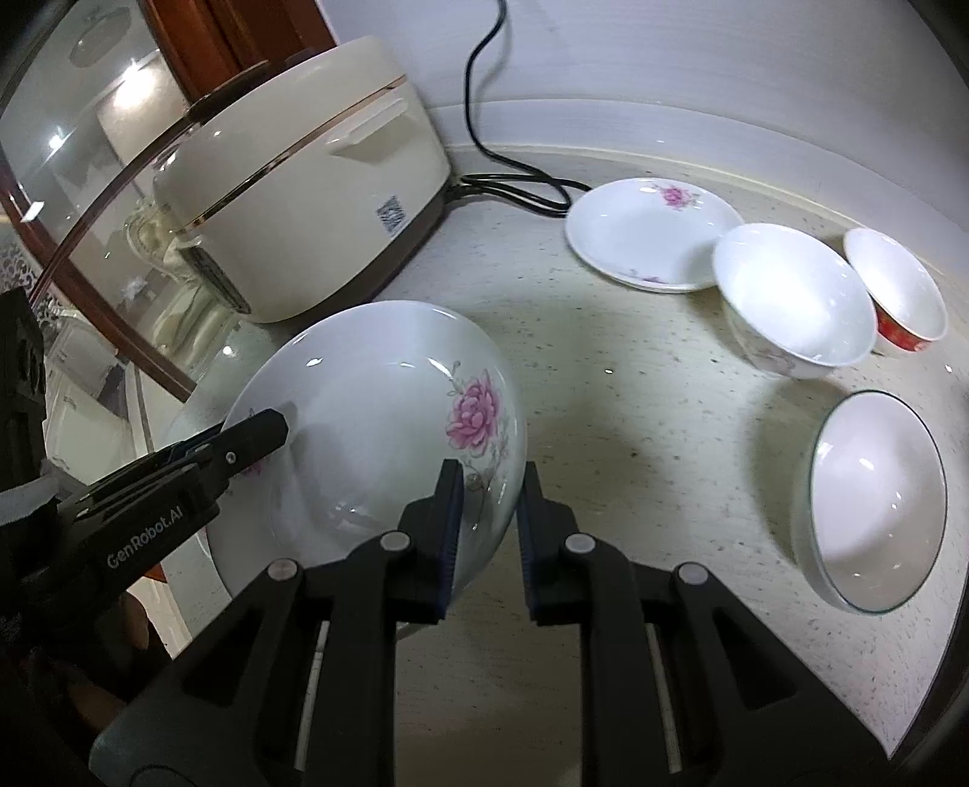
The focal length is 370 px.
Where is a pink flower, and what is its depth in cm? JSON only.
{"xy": [472, 424], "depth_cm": 13.9}
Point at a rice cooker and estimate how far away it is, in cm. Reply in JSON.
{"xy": [304, 195], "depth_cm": 21.3}
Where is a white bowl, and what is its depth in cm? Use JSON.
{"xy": [799, 307], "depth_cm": 20.2}
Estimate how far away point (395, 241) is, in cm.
29.4
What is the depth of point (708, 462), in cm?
18.4
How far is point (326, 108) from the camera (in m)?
0.19
